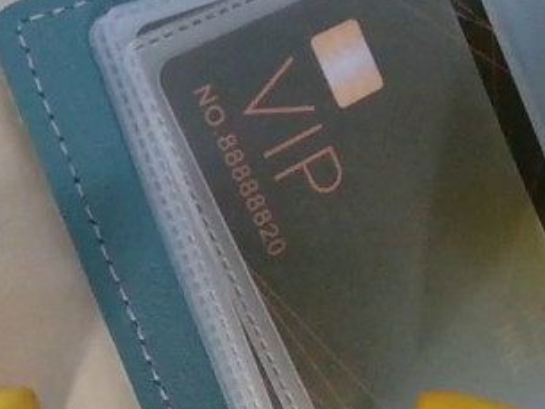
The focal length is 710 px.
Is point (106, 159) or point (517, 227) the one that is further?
point (517, 227)

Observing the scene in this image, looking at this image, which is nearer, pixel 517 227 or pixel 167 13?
pixel 167 13

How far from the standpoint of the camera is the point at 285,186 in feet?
0.320

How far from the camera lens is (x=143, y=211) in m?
0.093

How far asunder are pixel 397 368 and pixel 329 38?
0.049 meters

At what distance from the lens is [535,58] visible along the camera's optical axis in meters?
0.122

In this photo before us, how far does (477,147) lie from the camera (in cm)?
11.1

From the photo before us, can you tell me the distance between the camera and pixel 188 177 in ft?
0.302

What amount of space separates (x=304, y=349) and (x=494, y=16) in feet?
0.206

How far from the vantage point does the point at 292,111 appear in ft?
0.321

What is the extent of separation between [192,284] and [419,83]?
0.045 metres

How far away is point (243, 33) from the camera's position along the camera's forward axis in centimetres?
9.5

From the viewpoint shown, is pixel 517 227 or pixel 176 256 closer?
pixel 176 256

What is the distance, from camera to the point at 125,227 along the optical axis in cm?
9.3

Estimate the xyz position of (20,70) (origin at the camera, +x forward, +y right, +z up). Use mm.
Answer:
(89, -33, 17)

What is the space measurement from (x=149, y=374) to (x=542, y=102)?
0.079 metres

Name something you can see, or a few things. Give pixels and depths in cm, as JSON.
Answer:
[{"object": "dark VIP card", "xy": [372, 234], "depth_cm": 10.3}, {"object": "card holder", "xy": [61, 93], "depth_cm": 8.9}]

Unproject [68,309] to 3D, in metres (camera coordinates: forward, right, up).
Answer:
(0.096, -0.028, -0.015)
